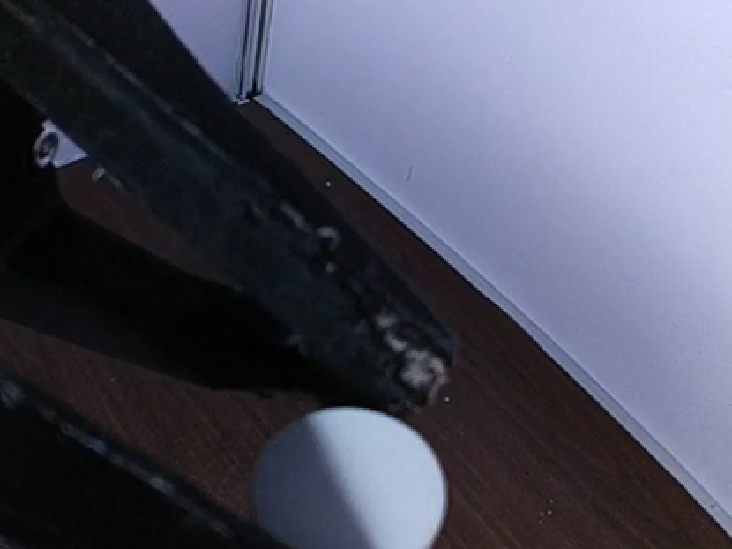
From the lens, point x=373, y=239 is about 0.677 m away.
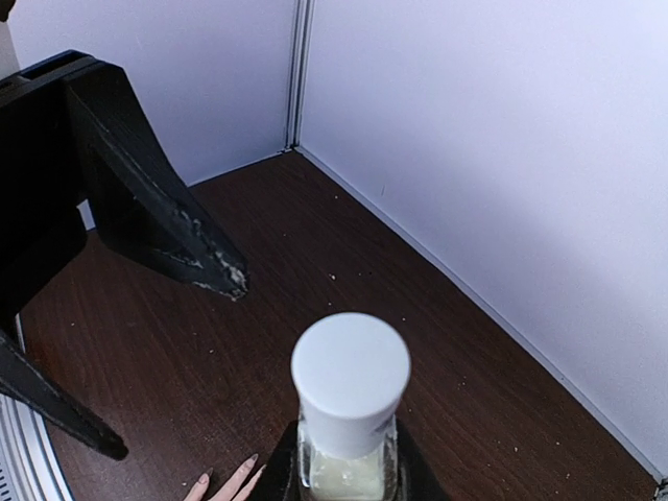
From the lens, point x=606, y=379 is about 0.465 m away.
